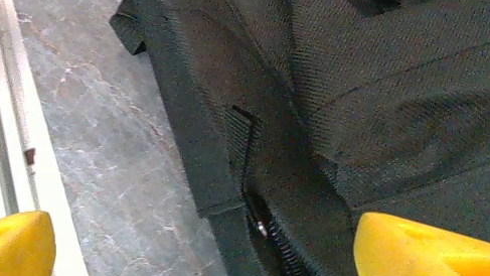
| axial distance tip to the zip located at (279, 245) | 3.2 cm. |
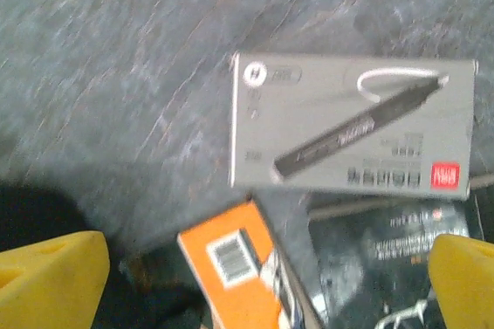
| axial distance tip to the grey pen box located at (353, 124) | 12.0 cm. |
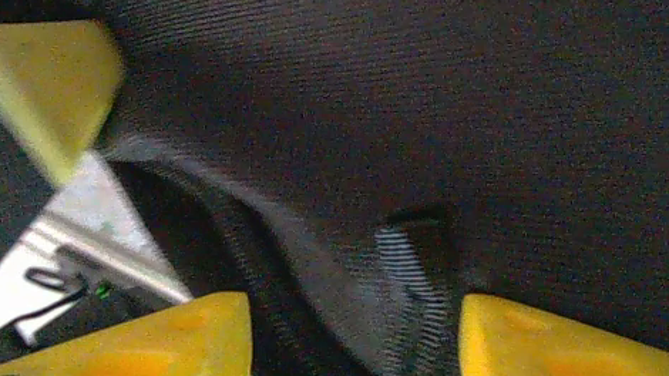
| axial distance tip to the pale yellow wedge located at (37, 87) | 3.1 cm. |
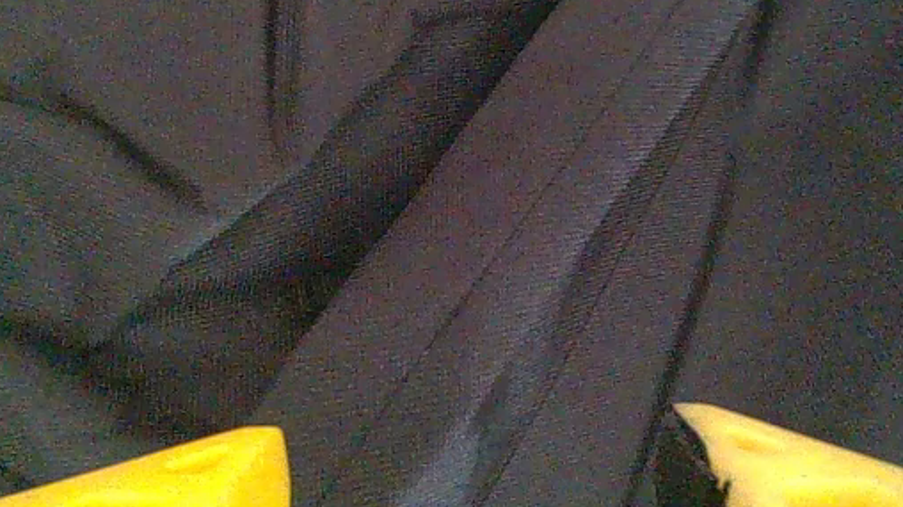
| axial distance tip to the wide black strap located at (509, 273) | 5.5 cm. |
